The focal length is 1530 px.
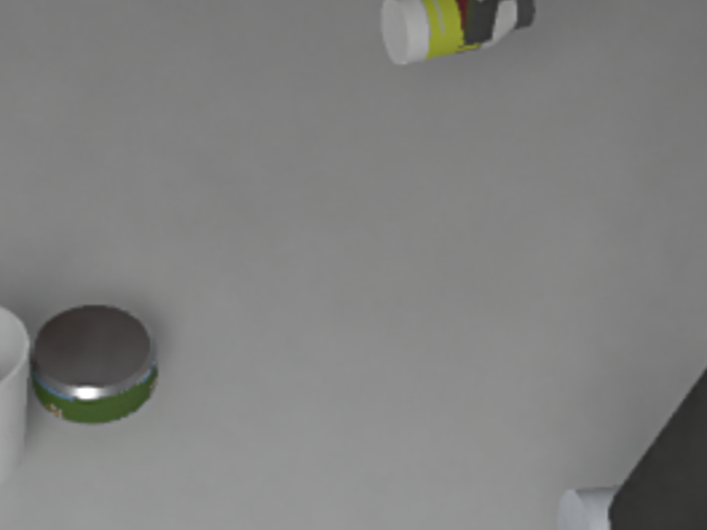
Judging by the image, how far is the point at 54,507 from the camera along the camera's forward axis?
0.945m

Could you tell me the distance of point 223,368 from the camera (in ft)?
3.421

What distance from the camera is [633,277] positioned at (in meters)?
1.136

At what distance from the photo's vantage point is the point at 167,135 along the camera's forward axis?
4.008ft

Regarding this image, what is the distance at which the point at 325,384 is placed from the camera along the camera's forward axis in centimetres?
103.8
